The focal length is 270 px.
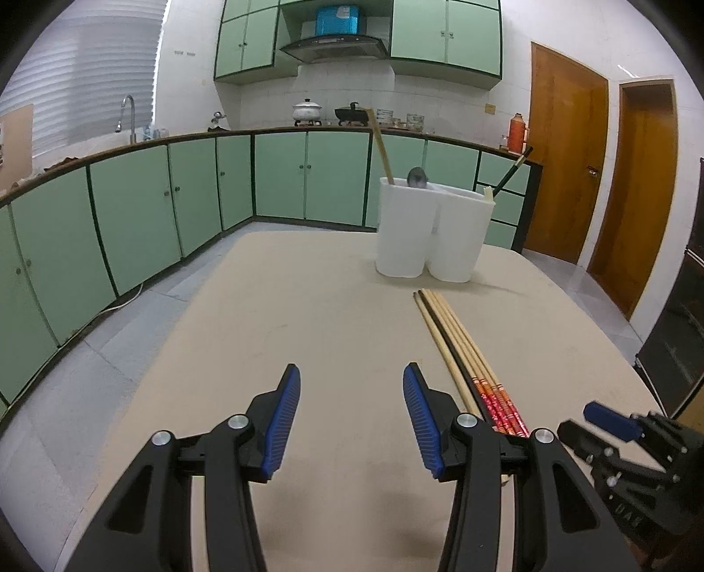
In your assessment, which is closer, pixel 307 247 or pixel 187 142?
pixel 307 247

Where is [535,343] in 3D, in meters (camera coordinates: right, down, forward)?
(0.212, 0.064, 0.256)

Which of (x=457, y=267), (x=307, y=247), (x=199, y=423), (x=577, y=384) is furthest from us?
(x=307, y=247)

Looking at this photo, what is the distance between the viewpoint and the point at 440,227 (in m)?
0.326

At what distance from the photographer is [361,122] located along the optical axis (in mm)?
1836

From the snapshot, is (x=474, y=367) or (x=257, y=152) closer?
(x=474, y=367)

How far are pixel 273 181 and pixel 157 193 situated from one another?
1010 mm

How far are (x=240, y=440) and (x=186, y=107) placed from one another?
2498 millimetres

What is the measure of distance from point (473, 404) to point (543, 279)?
0.361m

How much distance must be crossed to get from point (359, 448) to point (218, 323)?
7.40 inches

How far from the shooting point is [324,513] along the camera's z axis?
0.372 feet

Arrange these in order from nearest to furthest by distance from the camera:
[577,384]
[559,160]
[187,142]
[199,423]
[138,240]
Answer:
[199,423], [577,384], [138,240], [187,142], [559,160]

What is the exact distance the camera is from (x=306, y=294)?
0.311 m

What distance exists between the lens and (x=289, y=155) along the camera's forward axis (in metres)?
1.831

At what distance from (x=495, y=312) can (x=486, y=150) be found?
5.364 ft

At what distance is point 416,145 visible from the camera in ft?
5.186

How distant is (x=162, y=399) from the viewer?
165 millimetres

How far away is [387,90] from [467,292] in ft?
7.424

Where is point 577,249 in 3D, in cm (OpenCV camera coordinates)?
(223.1, -39.9, 198.4)

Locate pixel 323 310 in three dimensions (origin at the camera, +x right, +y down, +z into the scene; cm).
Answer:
(-3.1, 2.6, 28.6)

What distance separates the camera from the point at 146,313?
100.9 cm

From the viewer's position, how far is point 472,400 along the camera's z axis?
0.186 meters

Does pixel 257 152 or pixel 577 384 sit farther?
pixel 257 152
